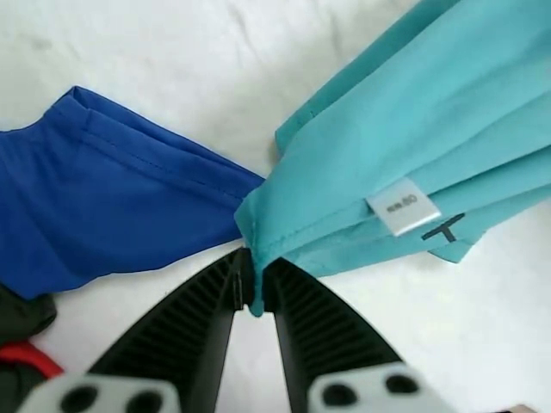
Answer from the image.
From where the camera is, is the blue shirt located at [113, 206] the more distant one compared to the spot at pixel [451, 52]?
Yes.
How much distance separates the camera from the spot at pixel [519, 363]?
About 0.189 meters.
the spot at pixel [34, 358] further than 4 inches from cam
Yes.
